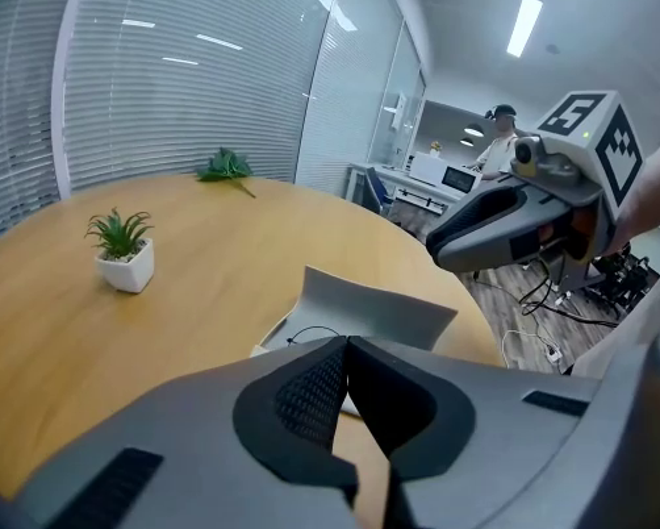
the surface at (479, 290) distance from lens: 182 cm
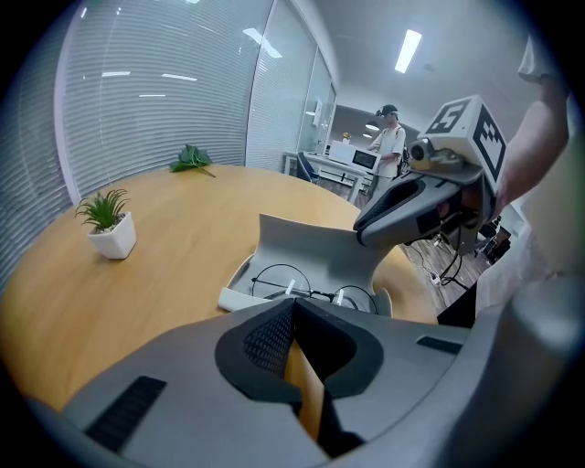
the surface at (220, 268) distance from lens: 15 cm
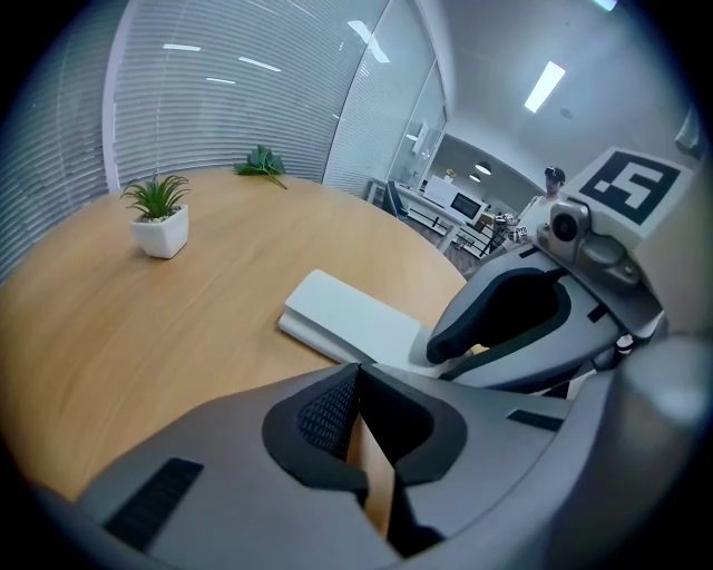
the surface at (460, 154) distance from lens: 321 cm
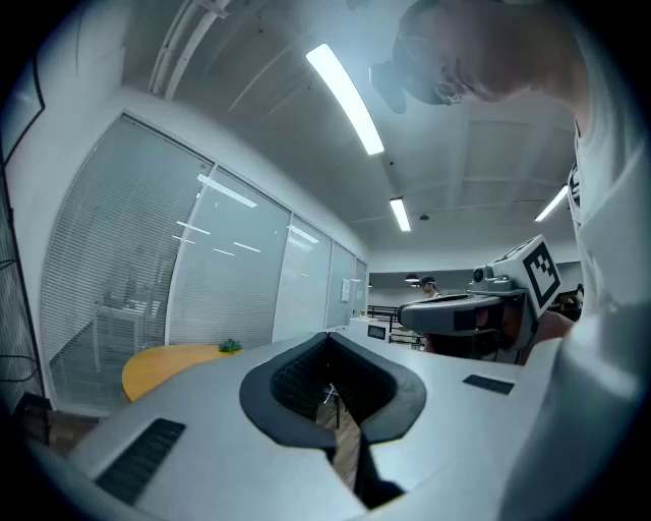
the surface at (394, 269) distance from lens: 450 cm
